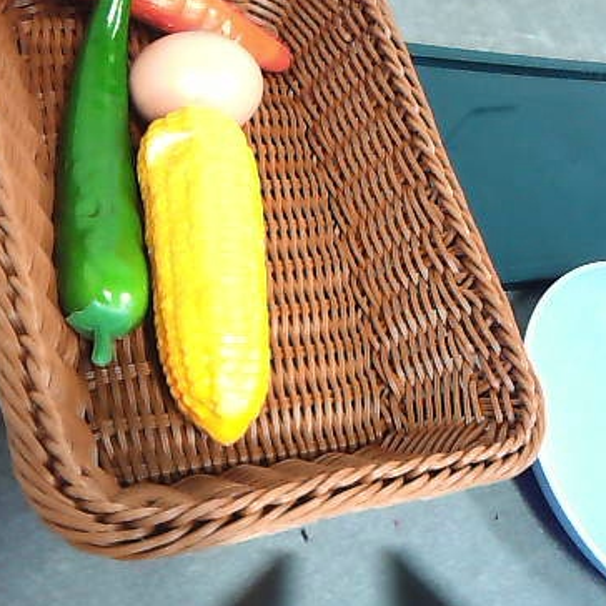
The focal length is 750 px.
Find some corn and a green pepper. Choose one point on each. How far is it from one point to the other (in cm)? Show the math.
Corn: at (200, 185), depth ≈ 29.2 cm
Green pepper: at (104, 282), depth ≈ 26.7 cm
Difference across the image ≈ 5.0 cm
Depth difference = 29.2 − 26.7 = 2.5 cm
Total distance = √(difference across the image² + depth difference²) = √(5.0² + 2.5²) = 5.6 cm
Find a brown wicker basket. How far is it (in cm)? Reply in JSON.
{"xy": [403, 398], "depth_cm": 33.7}
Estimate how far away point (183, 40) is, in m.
0.328
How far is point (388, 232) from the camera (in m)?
0.354
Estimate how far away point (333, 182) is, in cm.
37.6
